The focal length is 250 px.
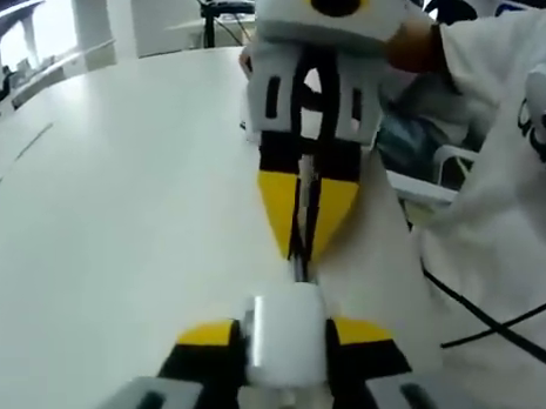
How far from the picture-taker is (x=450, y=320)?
0.780 ft

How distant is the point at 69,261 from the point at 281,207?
17.4 cm

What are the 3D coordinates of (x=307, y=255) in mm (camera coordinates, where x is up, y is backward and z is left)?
(-30, -141, -20)

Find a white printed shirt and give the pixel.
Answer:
(532, 219)

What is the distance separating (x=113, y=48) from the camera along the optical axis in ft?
8.84

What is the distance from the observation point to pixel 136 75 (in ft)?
1.54

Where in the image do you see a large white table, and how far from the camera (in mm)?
[86, 219], 175 mm

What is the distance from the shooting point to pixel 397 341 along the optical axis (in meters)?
0.12

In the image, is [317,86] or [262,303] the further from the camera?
[317,86]

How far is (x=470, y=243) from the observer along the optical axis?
9.94 inches

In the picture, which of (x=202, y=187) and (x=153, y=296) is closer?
(x=153, y=296)

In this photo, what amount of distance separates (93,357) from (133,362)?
0.03 metres

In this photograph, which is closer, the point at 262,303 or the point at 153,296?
the point at 262,303

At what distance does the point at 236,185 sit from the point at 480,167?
12.61 inches

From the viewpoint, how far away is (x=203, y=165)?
222 millimetres

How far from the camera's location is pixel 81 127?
0.30m

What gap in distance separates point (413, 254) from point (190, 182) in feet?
0.62

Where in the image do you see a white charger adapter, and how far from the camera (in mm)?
[285,339], 88 mm

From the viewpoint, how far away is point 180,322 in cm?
12.5

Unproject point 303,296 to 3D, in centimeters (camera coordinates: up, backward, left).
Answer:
(-4.1, -10.5, -1.4)
